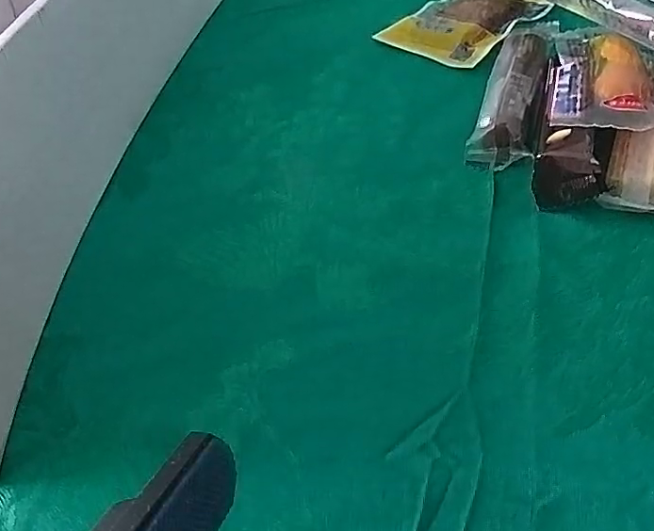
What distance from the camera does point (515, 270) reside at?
0.635ft

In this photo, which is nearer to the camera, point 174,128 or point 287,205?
point 287,205

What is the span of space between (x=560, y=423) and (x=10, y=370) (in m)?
0.213

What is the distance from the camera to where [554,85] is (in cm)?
22.7

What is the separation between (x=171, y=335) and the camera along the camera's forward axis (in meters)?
0.219

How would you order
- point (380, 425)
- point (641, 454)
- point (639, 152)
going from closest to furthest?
point (641, 454) < point (380, 425) < point (639, 152)

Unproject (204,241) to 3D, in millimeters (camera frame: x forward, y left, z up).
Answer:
(248, 54, 10)

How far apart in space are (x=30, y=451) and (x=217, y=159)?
0.161 meters

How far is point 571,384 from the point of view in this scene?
0.161 metres

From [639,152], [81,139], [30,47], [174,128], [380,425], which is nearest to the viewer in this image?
[380,425]

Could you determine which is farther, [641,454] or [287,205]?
[287,205]

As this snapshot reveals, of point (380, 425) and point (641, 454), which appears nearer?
point (641, 454)

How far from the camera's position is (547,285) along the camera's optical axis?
7.32 inches

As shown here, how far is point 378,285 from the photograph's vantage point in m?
0.206

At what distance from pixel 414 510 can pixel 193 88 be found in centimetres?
27.9

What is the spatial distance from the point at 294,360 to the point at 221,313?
0.039 metres

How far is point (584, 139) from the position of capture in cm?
19.3

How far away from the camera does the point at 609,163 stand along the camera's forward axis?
0.644ft

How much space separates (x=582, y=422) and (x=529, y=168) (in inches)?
4.39

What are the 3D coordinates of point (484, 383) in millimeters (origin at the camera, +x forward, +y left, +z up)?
(170, -47, -36)

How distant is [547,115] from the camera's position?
216 millimetres

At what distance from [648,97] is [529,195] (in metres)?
0.062

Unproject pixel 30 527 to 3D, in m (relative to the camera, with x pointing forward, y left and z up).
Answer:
(0.181, 0.117, -0.094)
